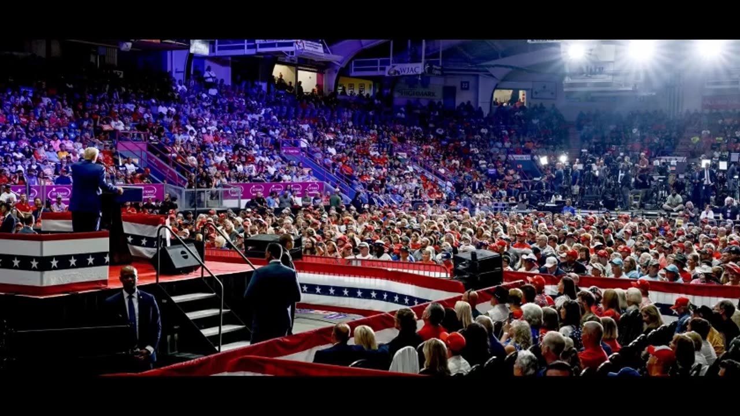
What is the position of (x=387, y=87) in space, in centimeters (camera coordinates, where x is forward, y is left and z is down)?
(4528, -95, -647)

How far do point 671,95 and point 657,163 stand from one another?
865cm

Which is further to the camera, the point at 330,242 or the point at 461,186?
the point at 461,186

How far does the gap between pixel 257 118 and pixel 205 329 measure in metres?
23.6

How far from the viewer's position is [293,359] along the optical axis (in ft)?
25.8

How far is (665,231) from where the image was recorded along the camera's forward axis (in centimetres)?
1767

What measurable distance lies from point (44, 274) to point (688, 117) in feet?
125

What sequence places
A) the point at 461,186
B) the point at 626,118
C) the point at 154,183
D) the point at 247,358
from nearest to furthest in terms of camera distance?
the point at 247,358
the point at 154,183
the point at 461,186
the point at 626,118

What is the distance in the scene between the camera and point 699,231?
1875 cm

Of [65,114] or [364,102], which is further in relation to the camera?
[364,102]

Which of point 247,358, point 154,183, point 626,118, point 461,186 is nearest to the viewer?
point 247,358

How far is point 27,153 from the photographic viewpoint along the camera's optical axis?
22500 mm

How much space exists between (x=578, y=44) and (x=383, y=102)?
10.6 metres

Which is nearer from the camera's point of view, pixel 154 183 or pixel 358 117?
pixel 154 183

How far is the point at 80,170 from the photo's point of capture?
949 centimetres

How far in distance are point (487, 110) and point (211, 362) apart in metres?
40.1

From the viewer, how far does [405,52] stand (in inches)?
1613

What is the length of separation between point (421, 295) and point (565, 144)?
106 ft

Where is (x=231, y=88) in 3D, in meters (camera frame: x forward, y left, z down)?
(34.72, 5.70, -4.92)

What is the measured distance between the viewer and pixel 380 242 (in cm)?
1523

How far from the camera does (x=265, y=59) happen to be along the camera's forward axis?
38406mm

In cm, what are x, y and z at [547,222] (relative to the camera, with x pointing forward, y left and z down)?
(2084, -438, 35)

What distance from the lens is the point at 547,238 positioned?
14797mm
